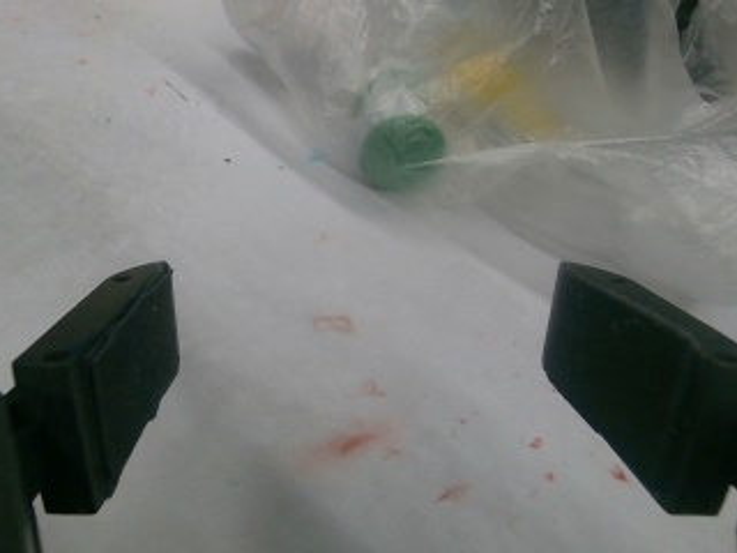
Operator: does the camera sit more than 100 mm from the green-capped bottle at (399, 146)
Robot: Yep
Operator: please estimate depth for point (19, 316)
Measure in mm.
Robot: The depth is 142 mm.
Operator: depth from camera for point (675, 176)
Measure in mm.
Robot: 198 mm.
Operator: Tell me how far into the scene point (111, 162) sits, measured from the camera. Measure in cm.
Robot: Looks like 20.3 cm.
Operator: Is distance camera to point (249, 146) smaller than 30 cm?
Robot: Yep
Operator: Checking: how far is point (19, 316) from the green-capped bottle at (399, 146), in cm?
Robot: roughly 15.9 cm
